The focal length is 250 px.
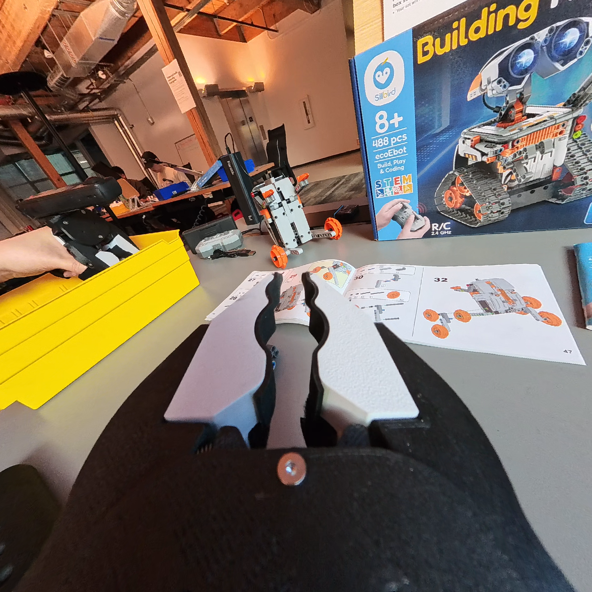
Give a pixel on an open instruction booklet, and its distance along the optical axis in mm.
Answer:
(448, 304), 235 mm

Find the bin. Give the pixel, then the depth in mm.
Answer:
[96, 314], 324 mm

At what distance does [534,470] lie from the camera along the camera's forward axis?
12.7 centimetres

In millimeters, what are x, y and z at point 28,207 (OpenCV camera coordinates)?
(-343, -114, 319)

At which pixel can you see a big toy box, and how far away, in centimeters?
(480,128), 25.9 centimeters

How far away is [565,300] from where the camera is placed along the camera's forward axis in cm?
20.3

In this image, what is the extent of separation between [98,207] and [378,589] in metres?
4.458

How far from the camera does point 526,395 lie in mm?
156

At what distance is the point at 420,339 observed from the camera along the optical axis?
212 millimetres

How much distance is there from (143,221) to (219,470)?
3.547 m

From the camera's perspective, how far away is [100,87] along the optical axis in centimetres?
493.7

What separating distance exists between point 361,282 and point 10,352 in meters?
0.391

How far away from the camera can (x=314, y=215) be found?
0.610m

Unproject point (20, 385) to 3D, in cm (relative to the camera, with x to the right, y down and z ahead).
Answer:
(-30.3, 9.9, 27.4)

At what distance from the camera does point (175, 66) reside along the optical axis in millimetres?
2762

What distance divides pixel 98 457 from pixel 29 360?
1.103 feet

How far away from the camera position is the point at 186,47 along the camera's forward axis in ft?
16.361

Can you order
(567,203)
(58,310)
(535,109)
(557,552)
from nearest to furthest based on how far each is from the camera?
(557,552) < (535,109) < (567,203) < (58,310)

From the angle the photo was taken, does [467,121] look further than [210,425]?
Yes

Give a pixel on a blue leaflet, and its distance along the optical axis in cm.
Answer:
[583,281], 20.8 cm
